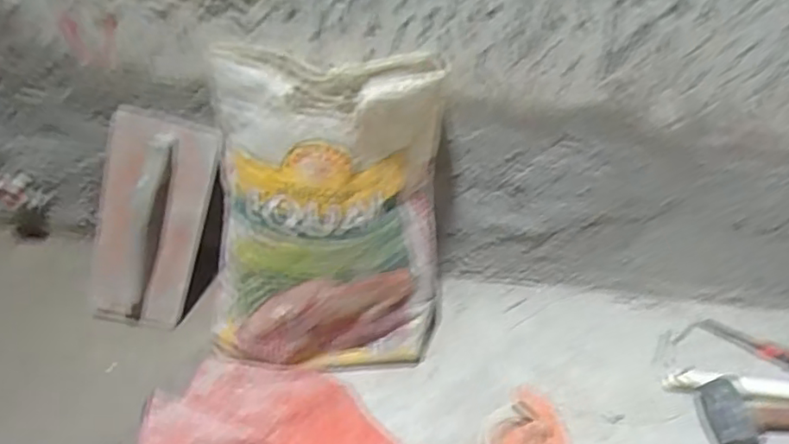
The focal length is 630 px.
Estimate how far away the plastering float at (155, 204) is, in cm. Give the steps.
Edges: (171, 115), (144, 324)
Physical size ≈ 31.6 cm
Apparent size = sqrt((171 - 144)^2 + (324 - 115)^2) = 211 px
Distance = focal length * physical size / apparent size = 630 * 31.6 / 211 = 94.4 cm
